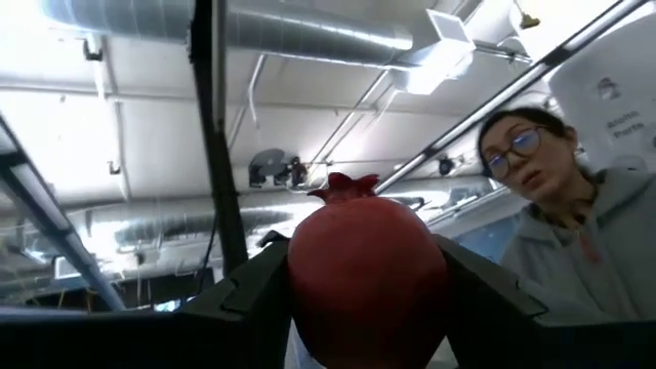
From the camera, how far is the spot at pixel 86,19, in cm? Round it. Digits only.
141
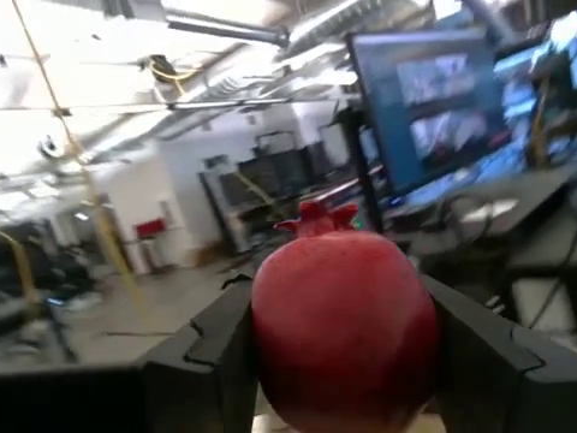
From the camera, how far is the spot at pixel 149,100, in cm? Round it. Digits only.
489
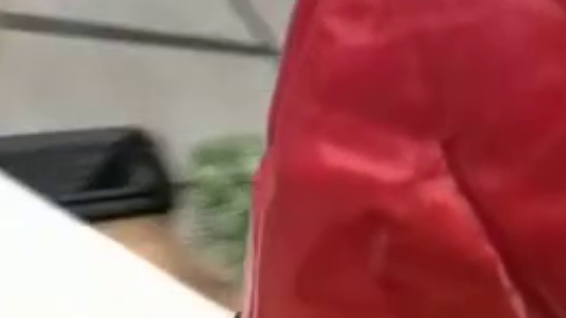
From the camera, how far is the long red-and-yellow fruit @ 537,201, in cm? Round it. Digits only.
6
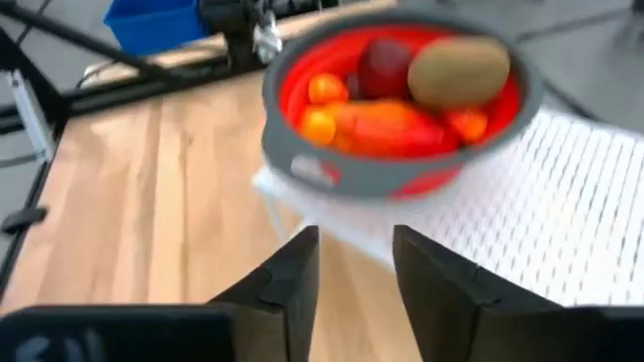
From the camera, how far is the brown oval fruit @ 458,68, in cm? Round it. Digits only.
22
